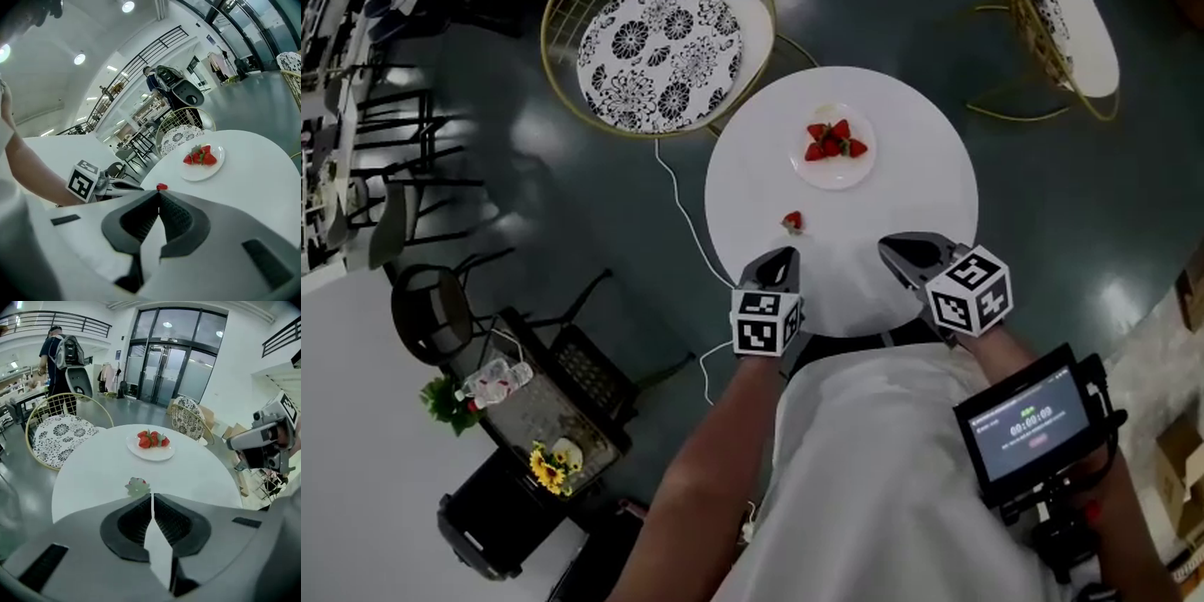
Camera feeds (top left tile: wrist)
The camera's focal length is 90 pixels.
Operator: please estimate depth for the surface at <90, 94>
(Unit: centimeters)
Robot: 426.0 centimeters
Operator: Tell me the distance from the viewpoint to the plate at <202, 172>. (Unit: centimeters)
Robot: 21.0 centimeters
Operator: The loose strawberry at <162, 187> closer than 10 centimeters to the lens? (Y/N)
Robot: N
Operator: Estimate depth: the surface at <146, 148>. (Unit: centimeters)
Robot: 328.6 centimeters
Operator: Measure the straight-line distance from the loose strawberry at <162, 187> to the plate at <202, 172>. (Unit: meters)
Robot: 0.128 meters
